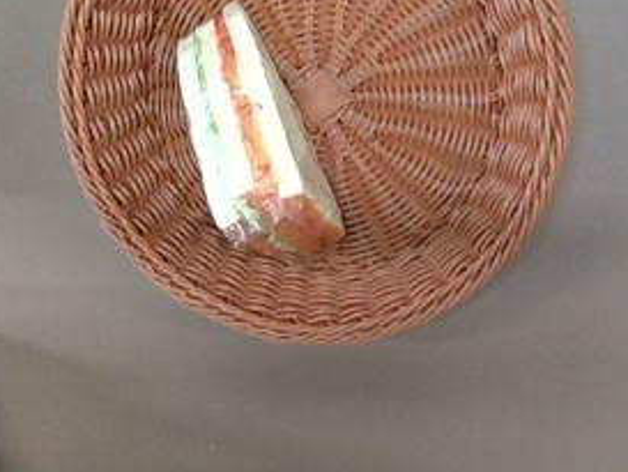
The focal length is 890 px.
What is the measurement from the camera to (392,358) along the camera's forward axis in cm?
59.8

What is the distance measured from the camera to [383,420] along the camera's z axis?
0.61 m

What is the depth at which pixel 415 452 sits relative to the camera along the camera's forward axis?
24.02 inches

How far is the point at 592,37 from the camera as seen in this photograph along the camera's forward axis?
0.53 meters

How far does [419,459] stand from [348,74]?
0.27 m

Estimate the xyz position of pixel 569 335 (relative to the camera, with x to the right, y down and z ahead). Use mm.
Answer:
(168, 65, 572)

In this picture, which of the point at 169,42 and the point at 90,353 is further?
the point at 90,353

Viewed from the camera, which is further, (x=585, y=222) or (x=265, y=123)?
(x=585, y=222)

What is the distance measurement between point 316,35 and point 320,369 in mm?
220

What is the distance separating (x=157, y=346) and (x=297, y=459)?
126 mm

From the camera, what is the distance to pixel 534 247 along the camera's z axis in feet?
1.85

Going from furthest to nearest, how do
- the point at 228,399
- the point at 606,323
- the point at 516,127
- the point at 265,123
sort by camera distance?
the point at 228,399
the point at 606,323
the point at 516,127
the point at 265,123

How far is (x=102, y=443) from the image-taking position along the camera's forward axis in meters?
0.65

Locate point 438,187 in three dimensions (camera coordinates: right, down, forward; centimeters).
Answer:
(7.8, -3.0, 55.7)

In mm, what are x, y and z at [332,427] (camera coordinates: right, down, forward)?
(13, 133, 617)

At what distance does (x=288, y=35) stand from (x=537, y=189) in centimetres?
17.6

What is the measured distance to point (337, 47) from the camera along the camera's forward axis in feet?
1.80

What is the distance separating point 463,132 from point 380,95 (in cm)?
5.5

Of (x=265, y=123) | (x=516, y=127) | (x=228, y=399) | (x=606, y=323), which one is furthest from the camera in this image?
(x=228, y=399)

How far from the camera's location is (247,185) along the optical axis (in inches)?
18.23

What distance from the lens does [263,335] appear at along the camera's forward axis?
554 millimetres

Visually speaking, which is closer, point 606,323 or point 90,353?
point 606,323

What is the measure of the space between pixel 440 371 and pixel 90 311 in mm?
244
